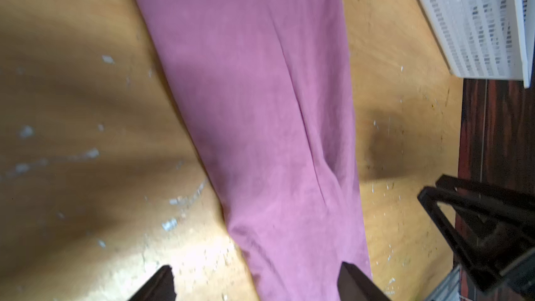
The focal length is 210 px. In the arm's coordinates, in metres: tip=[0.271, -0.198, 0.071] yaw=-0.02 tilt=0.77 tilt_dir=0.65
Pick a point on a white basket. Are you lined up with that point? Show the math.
White basket: pixel (479, 1)
Where the gripper would land if lowered vertically: (196, 230)
Error right in the image ≈ 0.351 m
Error up in the image ≈ 0.231 m
Image right, in the arm's axes = (cos(yaw), sin(yaw)) = (cos(-0.02), sin(-0.02)) = (1.000, -0.020)
Image up, in the arm's axes = (-sin(yaw), cos(yaw)) = (0.020, 1.000)
Move = error right · image right + error up · image up = 0.351 · (1.000, -0.020) + 0.231 · (0.020, 1.000) = (0.356, 0.224) m
New position = tip + move = (0.271, -0.198) + (0.356, 0.224) = (0.627, 0.026) m
Distance to move = √(0.356² + 0.224²) = 0.421 m
Lined up (within 0.02 m)? 0.421 ≥ 0.02, so no
